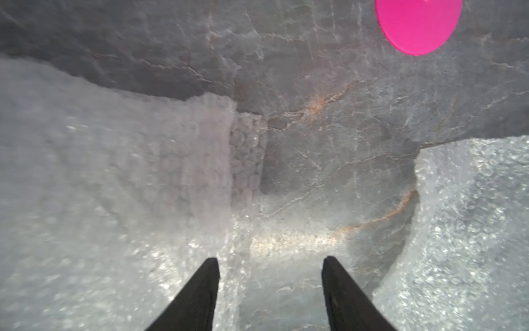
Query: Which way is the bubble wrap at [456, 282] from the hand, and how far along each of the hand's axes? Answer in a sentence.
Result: To touch the bubble wrap at [456, 282], the robot must shift its gripper 7.6 inches to the right, 3.8 inches down and 2.1 inches forward.
